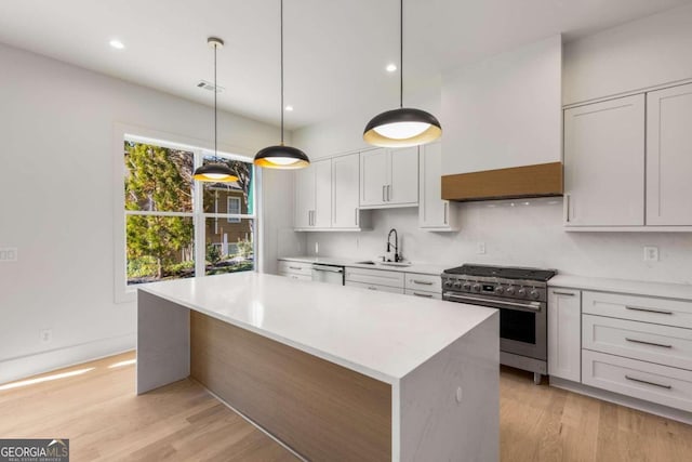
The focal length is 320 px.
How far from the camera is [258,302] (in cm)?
186

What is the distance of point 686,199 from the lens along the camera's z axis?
224 centimetres

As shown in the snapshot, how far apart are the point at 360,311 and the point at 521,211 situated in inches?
92.5

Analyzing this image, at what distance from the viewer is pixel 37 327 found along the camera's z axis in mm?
2898

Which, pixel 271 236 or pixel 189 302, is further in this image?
pixel 271 236

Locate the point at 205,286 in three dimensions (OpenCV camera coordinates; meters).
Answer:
(-1.06, 0.42, 2.38)

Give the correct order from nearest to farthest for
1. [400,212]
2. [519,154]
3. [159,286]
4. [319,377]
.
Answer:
1. [319,377]
2. [159,286]
3. [519,154]
4. [400,212]

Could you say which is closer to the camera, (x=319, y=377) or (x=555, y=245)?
(x=319, y=377)

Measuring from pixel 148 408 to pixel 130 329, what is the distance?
148 cm

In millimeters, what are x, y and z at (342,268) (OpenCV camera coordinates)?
(-48, 484, 4027)

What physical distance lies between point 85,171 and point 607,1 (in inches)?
183

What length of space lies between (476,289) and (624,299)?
3.37 feet

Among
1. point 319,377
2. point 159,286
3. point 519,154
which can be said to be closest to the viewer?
point 319,377

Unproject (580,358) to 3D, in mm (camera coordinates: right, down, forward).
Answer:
(1824, 994, 2455)

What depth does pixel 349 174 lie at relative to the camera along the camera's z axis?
4.35 meters

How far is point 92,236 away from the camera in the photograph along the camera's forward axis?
321cm

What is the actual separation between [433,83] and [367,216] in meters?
1.82

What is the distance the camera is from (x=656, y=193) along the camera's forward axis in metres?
2.34

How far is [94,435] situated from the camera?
6.61 feet

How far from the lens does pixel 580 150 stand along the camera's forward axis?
2.64 m

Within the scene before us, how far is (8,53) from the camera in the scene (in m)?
2.74

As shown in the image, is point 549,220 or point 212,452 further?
point 549,220

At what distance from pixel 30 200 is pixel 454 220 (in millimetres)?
4119
